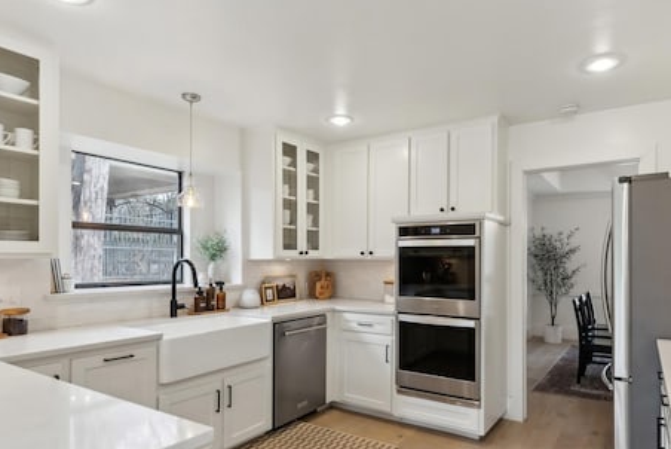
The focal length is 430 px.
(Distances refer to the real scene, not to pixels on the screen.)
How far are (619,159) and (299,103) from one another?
2.42 metres

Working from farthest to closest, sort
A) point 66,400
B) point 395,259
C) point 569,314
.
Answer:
point 569,314 → point 395,259 → point 66,400

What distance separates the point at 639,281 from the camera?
2.13 m

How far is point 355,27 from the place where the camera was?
7.24 feet

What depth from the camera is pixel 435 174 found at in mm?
3606

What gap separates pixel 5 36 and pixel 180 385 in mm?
2025

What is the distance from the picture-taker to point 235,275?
3.92 m

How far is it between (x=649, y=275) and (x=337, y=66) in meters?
2.12

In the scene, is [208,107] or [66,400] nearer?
[66,400]

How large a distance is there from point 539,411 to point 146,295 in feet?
11.1

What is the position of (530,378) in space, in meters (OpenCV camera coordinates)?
(2.20, 1.73, 4.50)

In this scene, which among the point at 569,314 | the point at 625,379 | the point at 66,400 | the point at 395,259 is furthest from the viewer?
the point at 569,314

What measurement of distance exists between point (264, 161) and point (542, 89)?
89.9 inches

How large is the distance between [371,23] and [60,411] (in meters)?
1.99

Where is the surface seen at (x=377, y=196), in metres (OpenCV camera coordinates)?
(0.41, -0.25, 3.97)

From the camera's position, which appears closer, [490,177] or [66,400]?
[66,400]

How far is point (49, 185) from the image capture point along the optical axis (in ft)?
8.21

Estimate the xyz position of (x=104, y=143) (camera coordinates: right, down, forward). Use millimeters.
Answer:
(-1540, -534, 3118)

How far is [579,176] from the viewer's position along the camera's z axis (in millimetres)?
5568

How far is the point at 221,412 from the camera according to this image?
2.79 meters

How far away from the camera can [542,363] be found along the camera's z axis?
510cm

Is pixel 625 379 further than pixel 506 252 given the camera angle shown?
No

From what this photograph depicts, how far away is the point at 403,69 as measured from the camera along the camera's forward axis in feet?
8.68
